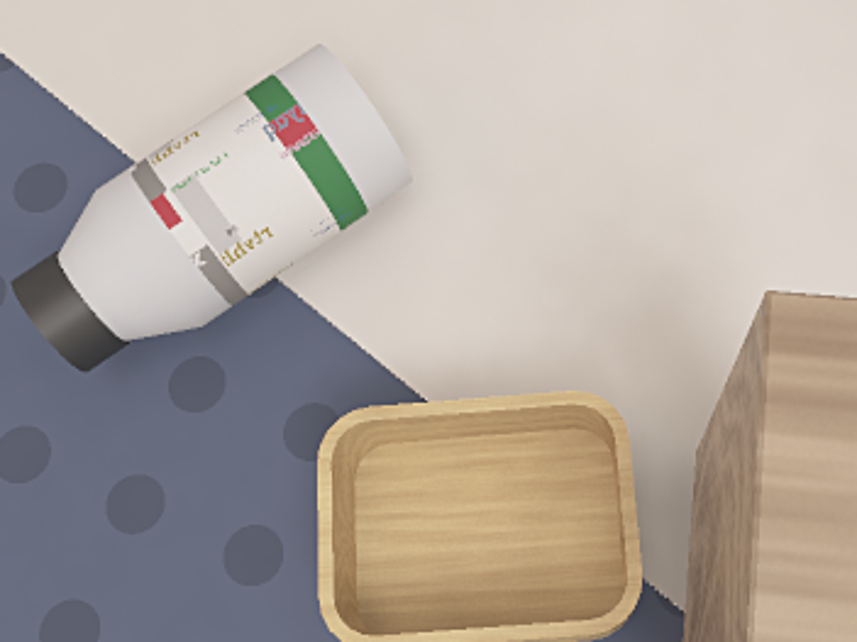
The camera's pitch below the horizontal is 69 degrees.
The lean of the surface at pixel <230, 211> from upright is 56 degrees.
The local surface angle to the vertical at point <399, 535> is 90 degrees.
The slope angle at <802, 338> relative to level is 0 degrees.
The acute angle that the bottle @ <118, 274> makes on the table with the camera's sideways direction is 35 degrees.
